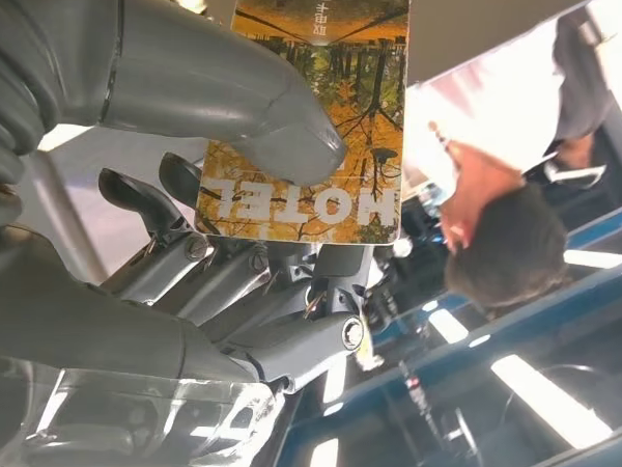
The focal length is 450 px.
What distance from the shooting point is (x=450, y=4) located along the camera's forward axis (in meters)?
0.380

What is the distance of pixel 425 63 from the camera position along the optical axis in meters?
0.364

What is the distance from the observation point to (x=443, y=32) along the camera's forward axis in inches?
14.65

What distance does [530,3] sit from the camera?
0.362 m
